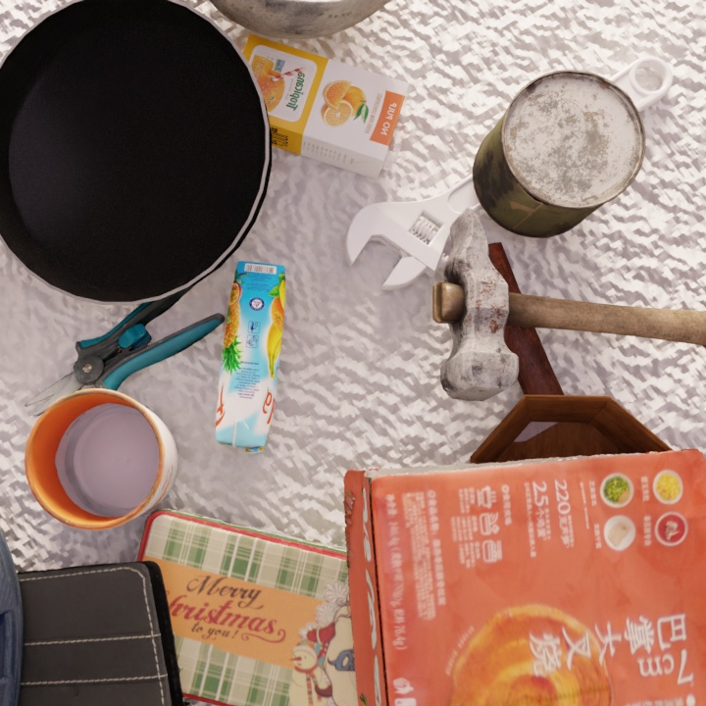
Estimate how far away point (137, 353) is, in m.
0.614
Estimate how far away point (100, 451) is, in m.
0.531
